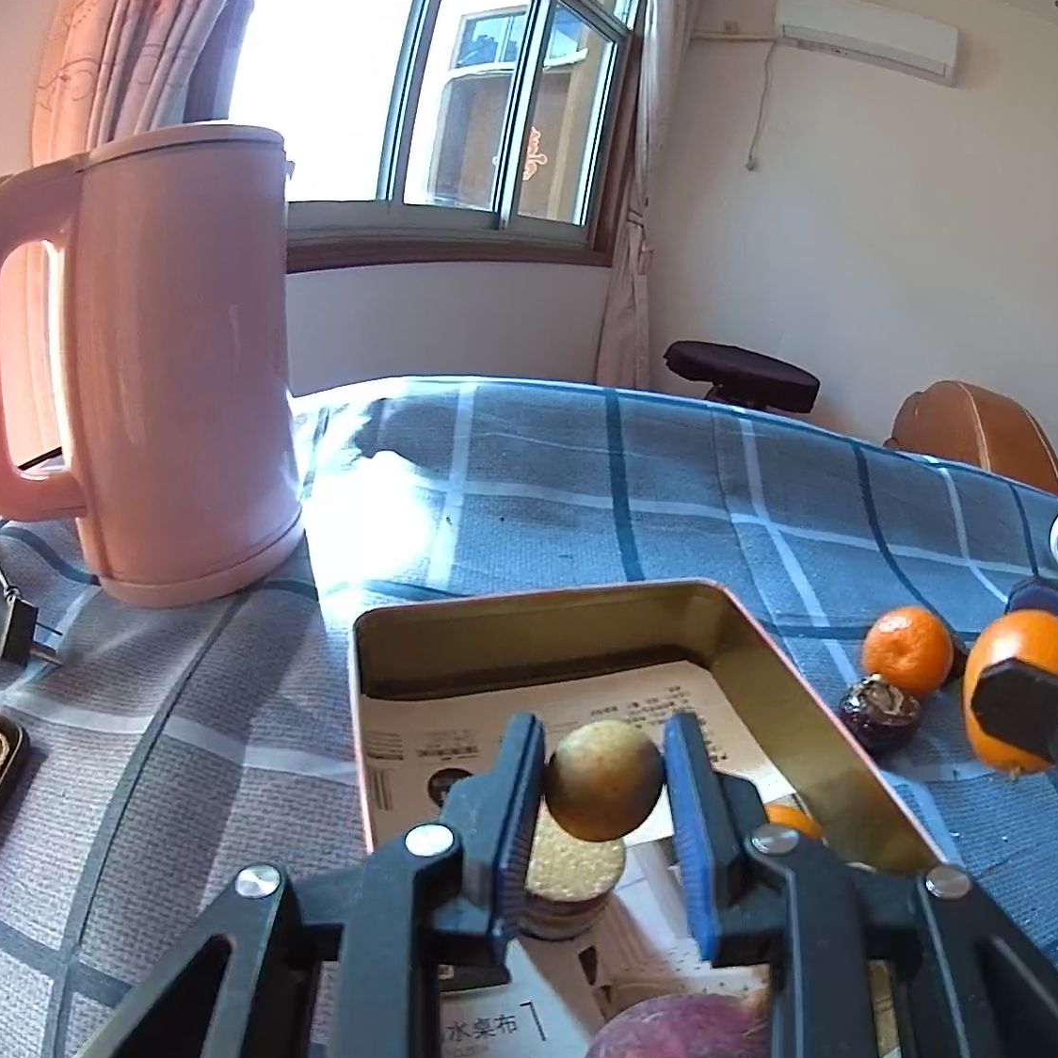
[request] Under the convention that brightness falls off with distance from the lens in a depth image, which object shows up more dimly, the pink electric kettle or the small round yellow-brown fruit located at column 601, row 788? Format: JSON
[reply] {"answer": "the pink electric kettle"}
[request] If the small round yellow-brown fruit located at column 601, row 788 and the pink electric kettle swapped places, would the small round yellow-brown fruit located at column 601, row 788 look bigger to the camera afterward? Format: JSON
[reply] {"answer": "no"}
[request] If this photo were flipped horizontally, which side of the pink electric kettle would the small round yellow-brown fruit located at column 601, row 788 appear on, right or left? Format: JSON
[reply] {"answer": "left"}
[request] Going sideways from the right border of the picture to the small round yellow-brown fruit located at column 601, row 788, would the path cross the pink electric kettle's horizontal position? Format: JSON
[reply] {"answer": "no"}
